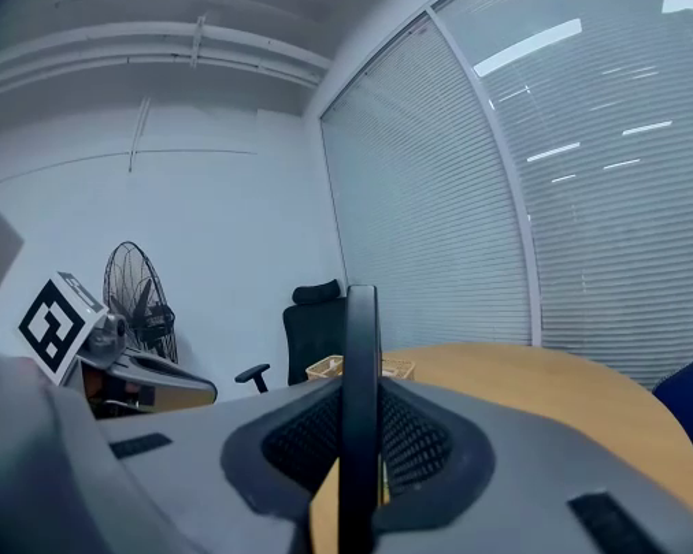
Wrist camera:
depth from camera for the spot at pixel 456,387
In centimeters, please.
47.6 cm
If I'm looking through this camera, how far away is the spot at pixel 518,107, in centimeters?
43.3 cm
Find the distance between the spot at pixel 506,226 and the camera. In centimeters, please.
57.8 cm
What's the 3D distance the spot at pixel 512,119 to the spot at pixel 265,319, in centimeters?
162.5 cm
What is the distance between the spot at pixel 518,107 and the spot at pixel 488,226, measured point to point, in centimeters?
44.6 cm
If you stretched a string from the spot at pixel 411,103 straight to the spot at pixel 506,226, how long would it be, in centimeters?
72.4 cm
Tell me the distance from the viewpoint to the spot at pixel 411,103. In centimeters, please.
76.7 cm
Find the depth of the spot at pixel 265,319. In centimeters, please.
133.7 cm
